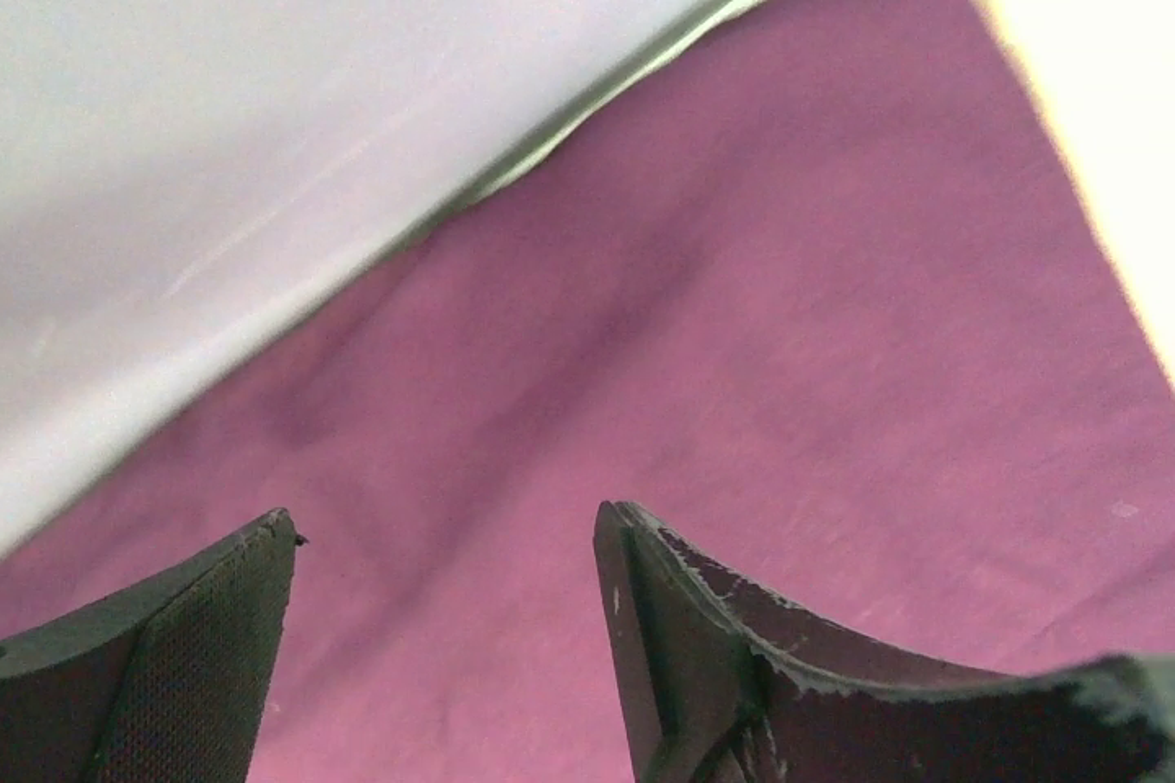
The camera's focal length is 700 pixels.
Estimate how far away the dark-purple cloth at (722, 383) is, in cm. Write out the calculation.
Physical span ≈ 40.9 cm
Edge pixels: (13, 555), (1119, 288)
Span in the image = √((1119 - 13)² + (555 - 288)²) = 1138 px
Depth = focal length × physical span / span in the image = 700 × 40.9 / 1138 = 25.2 cm
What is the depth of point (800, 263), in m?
0.24
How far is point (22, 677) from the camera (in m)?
0.06
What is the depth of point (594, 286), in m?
0.24
